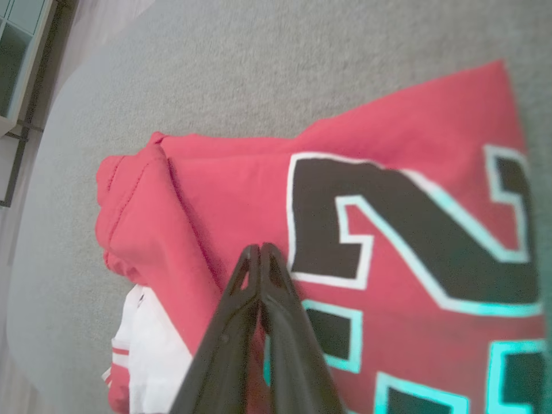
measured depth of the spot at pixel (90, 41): 65 in
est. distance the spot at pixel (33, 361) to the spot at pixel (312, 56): 18 in
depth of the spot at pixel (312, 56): 6 in
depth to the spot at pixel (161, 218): 4 in
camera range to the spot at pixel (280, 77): 6 in
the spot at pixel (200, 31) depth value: 9 in
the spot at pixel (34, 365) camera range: 12 in
